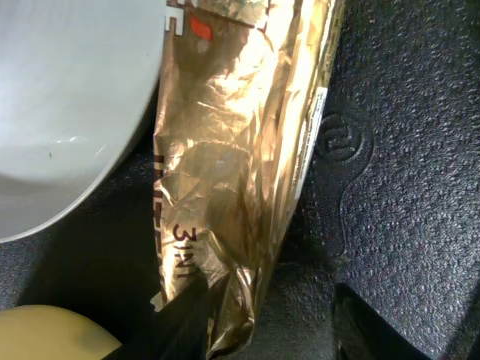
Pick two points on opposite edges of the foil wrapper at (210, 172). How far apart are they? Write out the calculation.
Actual span ≈ 4.0 cm
Edge pixels: (155, 167), (302, 181)
Span in pixels = √((302 - 155)² + (181 - 167)²) = 148 px
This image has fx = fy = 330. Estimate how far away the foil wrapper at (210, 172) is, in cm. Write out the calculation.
Depth = focal length × actual span / span in pixels = 330 × 4.0 / 148 = 8.9 cm
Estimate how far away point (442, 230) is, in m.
0.090
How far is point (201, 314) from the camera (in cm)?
8.5
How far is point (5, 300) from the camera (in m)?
0.146
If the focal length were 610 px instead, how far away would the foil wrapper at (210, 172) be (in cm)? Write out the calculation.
Depth = focal length × actual span / span in pixels = 610 × 4.0 / 148 = 16.5 cm
